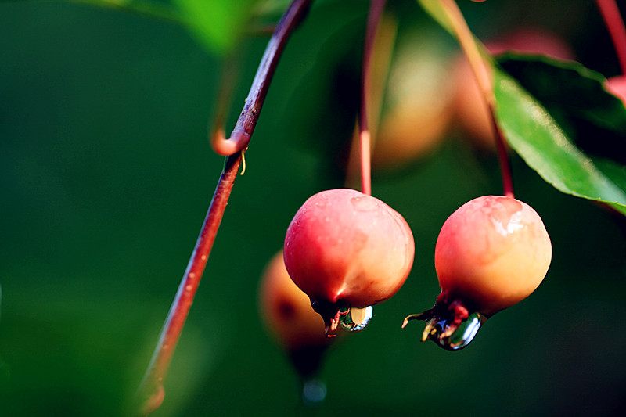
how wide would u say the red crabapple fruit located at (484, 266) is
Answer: 1.0 cm wide.
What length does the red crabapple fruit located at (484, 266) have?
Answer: I'd put the red crabapple fruit located at (484, 266) at 1.5 cm.
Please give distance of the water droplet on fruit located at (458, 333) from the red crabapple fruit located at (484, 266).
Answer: Just about 0.7 cm.
